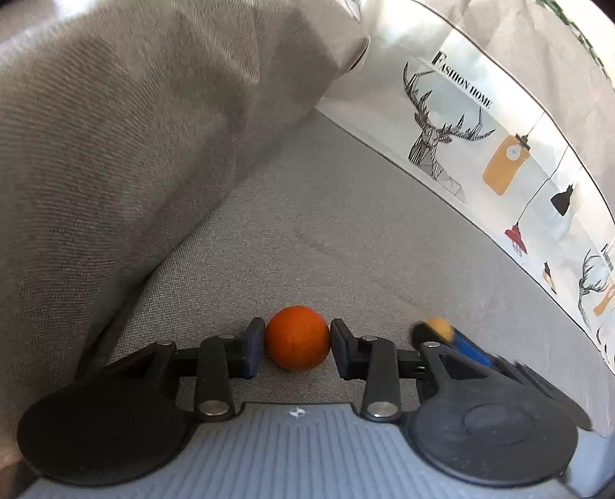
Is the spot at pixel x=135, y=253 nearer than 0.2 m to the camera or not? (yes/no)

yes

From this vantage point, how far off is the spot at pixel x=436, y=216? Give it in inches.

Estimated at 13.6 in.

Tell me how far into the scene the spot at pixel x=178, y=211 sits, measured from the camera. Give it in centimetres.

Roughly 12.9 cm.

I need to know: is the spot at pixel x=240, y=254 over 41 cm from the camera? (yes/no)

no

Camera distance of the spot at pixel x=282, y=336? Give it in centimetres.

It's about 13.4 cm away.

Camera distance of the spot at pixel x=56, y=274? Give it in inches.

2.5 in, roughly.

